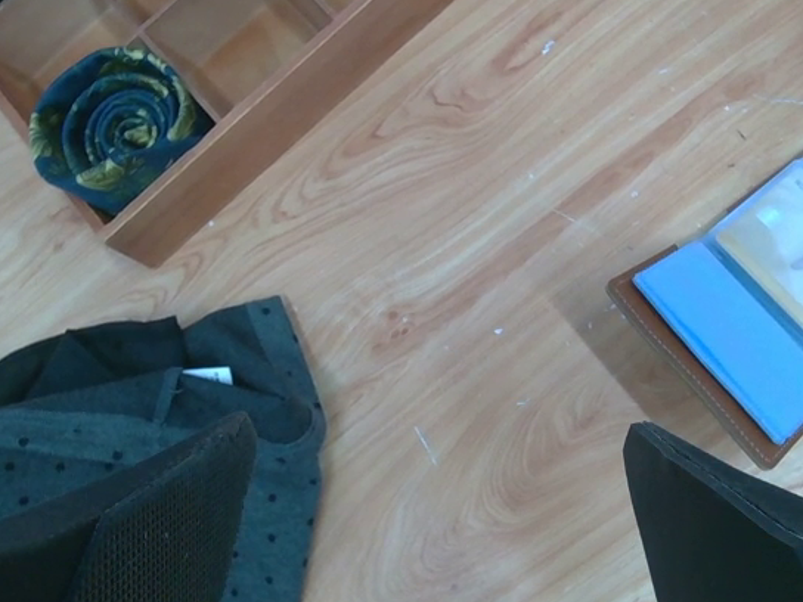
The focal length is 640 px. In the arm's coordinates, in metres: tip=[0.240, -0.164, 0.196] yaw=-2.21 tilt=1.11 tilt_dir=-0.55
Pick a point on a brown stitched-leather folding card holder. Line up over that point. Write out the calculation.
Brown stitched-leather folding card holder: at (788, 297)
Where the gripper would land: (506, 462)
Gap right in the image ≈ 0.138 m
Gap up in the image ≈ 0.079 m
Image right, in the arm's axes = (cos(yaw), sin(yaw)) = (cos(-2.21), sin(-2.21)) = (-0.597, -0.803)
Image up, in the arm's axes = (-sin(yaw), cos(yaw)) = (0.803, -0.597)
Move = gap right · image right + gap up · image up = 0.138 · (-0.597, -0.803) + 0.079 · (0.803, -0.597) = (-0.019, -0.158) m
Goal = tip + move = (0.240, -0.164) + (-0.019, -0.158) = (0.221, -0.322) m
Distance to move = √((-0.019)² + (-0.158)²) = 0.159 m
Lined up to begin with (within 0.02 m)? 0.159 ≥ 0.02, so no
